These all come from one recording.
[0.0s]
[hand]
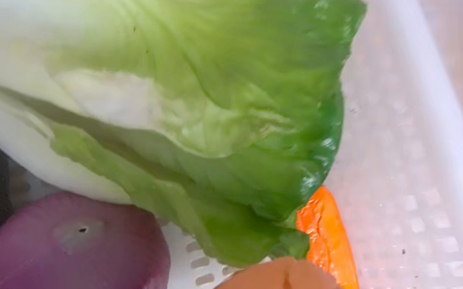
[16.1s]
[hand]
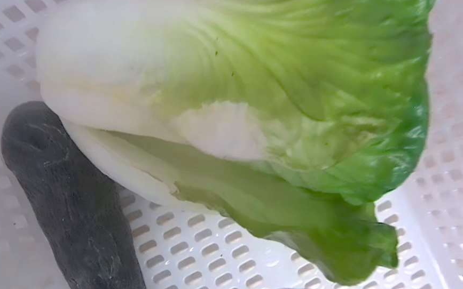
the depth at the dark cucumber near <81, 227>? Roughly 19.6 centimeters.
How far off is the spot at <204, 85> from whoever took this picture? Its depth is about 14.1 centimeters.
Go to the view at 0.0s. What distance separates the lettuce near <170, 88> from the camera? The lettuce near <170, 88> sits about 13.5 centimeters away.
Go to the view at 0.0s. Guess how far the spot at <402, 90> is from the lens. Around 15.4 centimeters.
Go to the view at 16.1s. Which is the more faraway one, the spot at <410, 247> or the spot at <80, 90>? The spot at <410, 247>, it's more distant.
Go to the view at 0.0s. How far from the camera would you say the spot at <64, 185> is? 16.4 centimeters from the camera.
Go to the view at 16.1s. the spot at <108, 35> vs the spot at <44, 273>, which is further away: Looks like the spot at <44, 273>.
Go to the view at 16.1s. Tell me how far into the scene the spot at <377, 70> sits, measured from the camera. 12.8 centimeters or so.
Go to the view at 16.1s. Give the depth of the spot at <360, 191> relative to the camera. It's roughly 13.4 centimeters from the lens.
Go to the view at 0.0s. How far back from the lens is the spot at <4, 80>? The spot at <4, 80> sits about 14.8 centimeters away.
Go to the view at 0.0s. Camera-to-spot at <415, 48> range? The depth is 14.7 centimeters.
